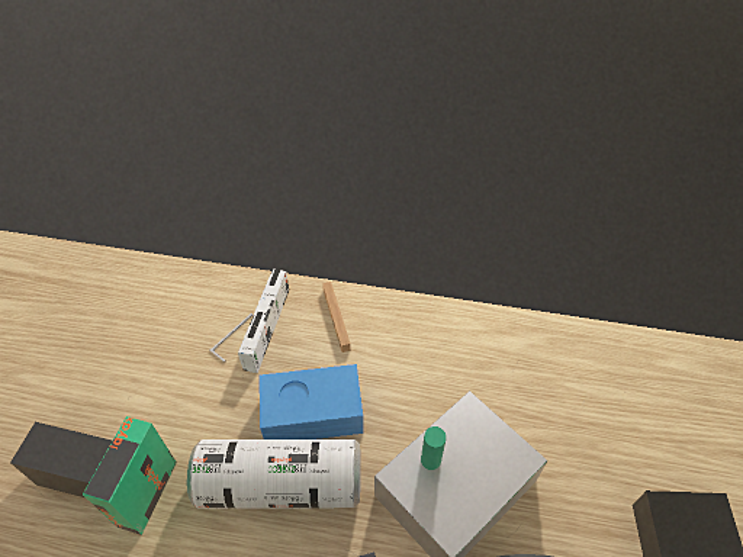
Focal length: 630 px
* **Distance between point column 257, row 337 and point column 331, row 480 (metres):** 0.160 m
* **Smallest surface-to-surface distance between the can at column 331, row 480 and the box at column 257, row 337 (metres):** 0.080 m
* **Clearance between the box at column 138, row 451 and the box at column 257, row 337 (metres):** 0.101 m
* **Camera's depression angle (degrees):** 52 deg
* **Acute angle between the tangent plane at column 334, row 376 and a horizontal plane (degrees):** 0 deg
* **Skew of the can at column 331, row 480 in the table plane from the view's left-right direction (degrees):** 0 deg
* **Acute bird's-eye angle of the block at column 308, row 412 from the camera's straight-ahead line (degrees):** 83 deg
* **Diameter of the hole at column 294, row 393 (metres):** 0.025 m
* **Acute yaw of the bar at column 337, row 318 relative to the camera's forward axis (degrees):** 16 deg
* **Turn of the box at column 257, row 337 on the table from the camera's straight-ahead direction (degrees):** 13 deg
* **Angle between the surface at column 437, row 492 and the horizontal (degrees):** 0 deg
